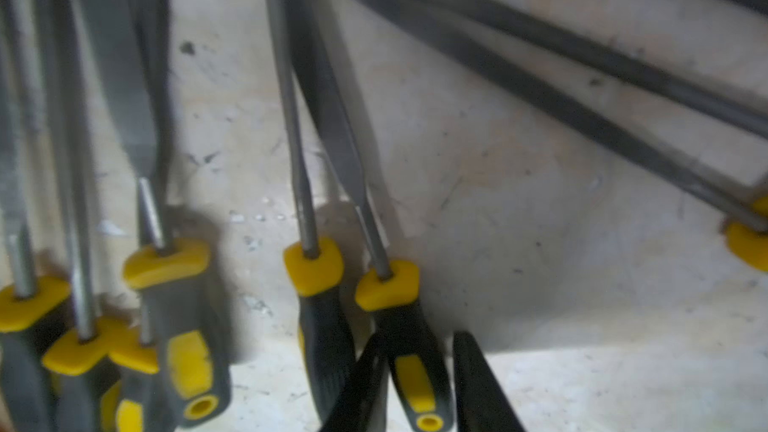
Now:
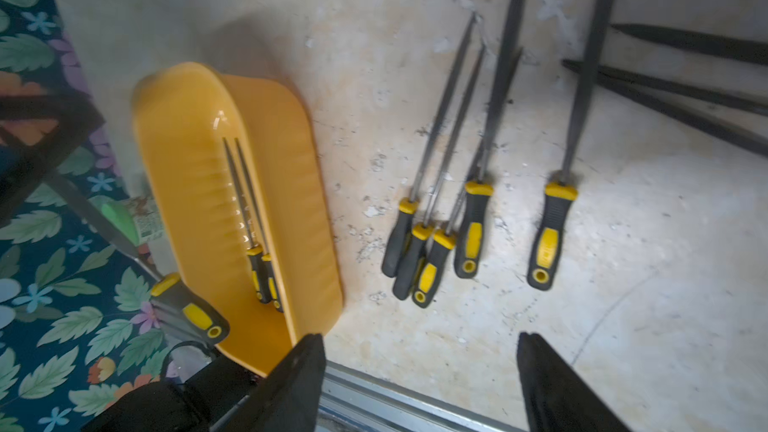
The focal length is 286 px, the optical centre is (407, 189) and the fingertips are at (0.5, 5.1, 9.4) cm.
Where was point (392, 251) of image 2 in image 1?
[27, 394]
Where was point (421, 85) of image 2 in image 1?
out of view
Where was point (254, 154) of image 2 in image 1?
out of view
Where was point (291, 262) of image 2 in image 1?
out of view
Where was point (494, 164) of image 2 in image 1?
[202, 198]
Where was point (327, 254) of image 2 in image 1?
out of view
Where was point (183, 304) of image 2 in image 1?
out of view
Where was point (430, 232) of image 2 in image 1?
[100, 348]
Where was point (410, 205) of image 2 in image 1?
[22, 309]
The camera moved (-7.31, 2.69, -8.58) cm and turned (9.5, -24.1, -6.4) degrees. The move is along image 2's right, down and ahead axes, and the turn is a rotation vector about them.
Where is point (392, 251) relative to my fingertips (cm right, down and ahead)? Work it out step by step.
In image 1: (27, 394)
Lens distortion: small
Corrected for the turn = (27, 394) rotated by (-9.5, 24.1, 6.4) degrees = (214, 356)
Parallax in x = 214 - 392 = -178 px
Pixels from centre = 214 - 407 = -193 px
Depth = (focal length × move right - pixels from centre × move ahead) / parallax = (286 × (-7.31) - (-193) × (-8.58)) / (-178) = (-2090.66 - 1655.94) / (-178) = -3746.6 / (-178) = 21.0 cm
Right of the camera ≈ -1.1 cm
Down from the camera ≈ 4.3 cm
From the fingertips = (right, down, depth) - fingertips = (-1.1, 4.3, 21.0) - (0.5, 5.1, 9.4) = (-1.6, -0.8, 11.6) cm
Between the fingers? no
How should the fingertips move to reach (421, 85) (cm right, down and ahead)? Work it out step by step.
In image 1: out of view, so can't triangulate
Estimated depth ≈ 18.6 cm
Right of the camera ≈ 0.9 cm
Down from the camera ≈ -6.3 cm
From the fingertips = (right, down, depth) - fingertips = (0.9, -6.3, 18.6) - (0.5, 5.1, 9.4) = (0.4, -11.4, 9.2) cm
Between the fingers? no
